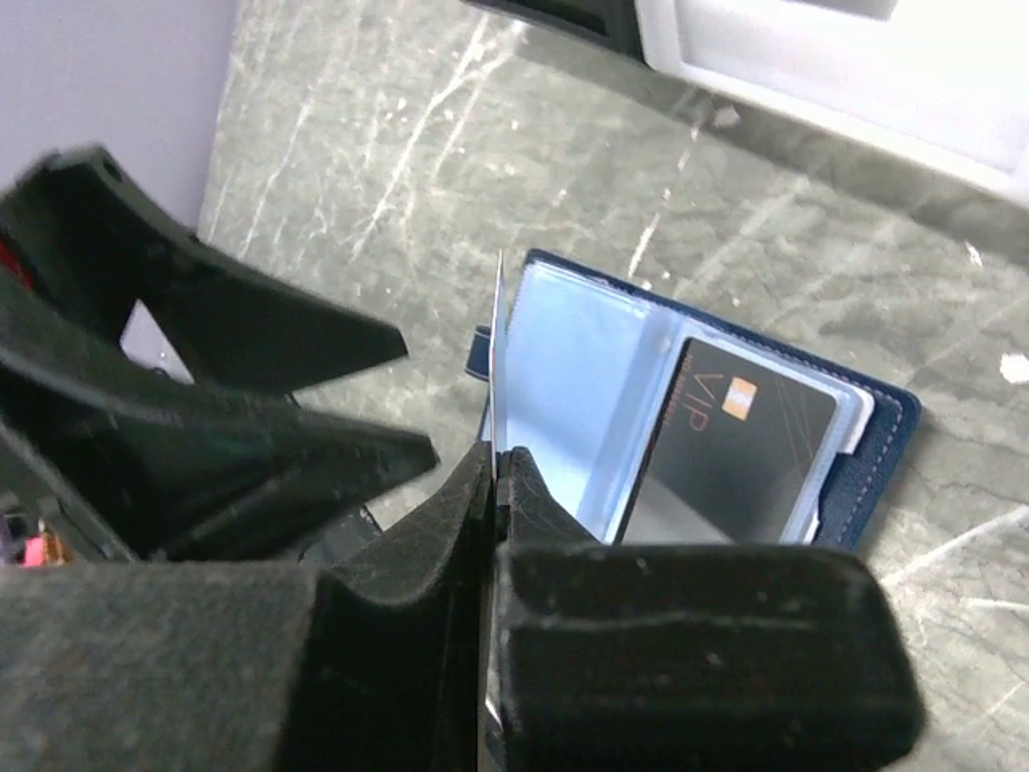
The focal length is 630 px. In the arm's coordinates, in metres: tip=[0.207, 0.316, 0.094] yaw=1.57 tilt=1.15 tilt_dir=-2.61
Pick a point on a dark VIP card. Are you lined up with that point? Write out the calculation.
Dark VIP card: at (742, 430)
Going straight down, the gripper lands at: (693, 439)
Offset right in the picture ≈ 0.016 m
Offset up in the picture ≈ 0.004 m
Picture right, in the arm's axes = (cos(yaw), sin(yaw)) = (cos(1.57), sin(1.57)) = (0.001, 1.000)
Picture up, in the arm's axes = (-sin(yaw), cos(yaw)) = (-1.000, 0.001)
Move = offset right × picture right + offset up × picture up = 0.016 × (0.001, 1.000) + 0.004 × (-1.000, 0.001) = (-0.004, 0.016) m
Goal = tip + move = (0.207, 0.316) + (-0.004, 0.016) = (0.203, 0.332) m
Length of the move = √((-0.004)² + 0.016²) = 0.016 m
Lined up (within 0.02 m)? 0.016 < 0.02, so yes
